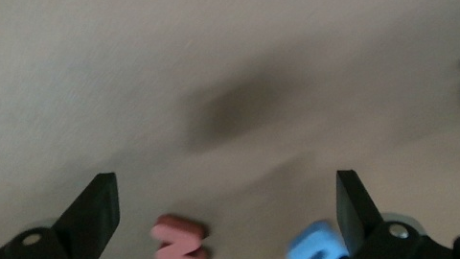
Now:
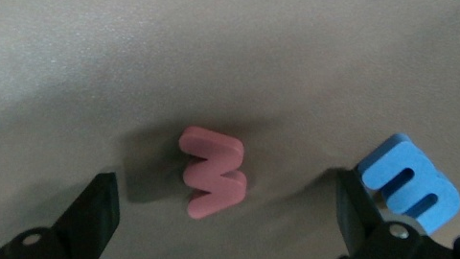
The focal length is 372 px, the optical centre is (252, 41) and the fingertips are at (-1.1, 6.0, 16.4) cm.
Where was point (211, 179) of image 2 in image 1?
[177, 257]
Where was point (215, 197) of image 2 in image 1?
out of view
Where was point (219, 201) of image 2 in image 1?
out of view
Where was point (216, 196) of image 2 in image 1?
out of view
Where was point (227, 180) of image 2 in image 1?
[189, 258]
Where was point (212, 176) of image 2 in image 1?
[178, 255]
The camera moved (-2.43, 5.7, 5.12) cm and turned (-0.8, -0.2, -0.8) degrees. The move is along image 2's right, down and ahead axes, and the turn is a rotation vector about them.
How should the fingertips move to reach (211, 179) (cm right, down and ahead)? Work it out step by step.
In image 1: (177, 257)
Lens distortion: small
Corrected for the turn = (177, 257) rotated by (0.8, 0.2, 0.8) degrees = (176, 249)
Disparity in y = 249 - 179 = 70 px
Pixels from centre = 249 - 41 = 208 px
Depth = (focal length * move down - pixels from centre * move ahead) / disparity = (372 * 5.7 - 208 * 5.12) / 70 = (2120.4 - 1064.96) / 70 = 1055.44 / 70 = 15.1 cm
Right of the camera = (x - centre x) * depth / focal length = (211 - 252) * 15.1 / 372 = -1.7 cm
Down from the camera = (y - centre y) * depth / focal length = (179 - 41) * 15.1 / 372 = 5.6 cm
From the fingertips = (right, down, depth) - fingertips = (-1.7, 5.6, 15.1) - (-1.1, 6.0, 16.4) = (-0.6, -0.4, -1.3) cm
Between the fingers? yes
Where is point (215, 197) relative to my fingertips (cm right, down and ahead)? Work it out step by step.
In image 1: out of view, so can't triangulate
Depth ~ 14.6 cm
Right of the camera = (x - centre x) * depth / focal length = (215 - 252) * 14.6 / 372 = -1.5 cm
Down from the camera = (y - centre y) * depth / focal length = (197 - 41) * 14.6 / 372 = 6.1 cm
From the fingertips = (right, down, depth) - fingertips = (-1.5, 6.1, 14.6) - (-1.1, 6.0, 16.4) = (-0.4, 0.1, -1.8) cm
Between the fingers? yes
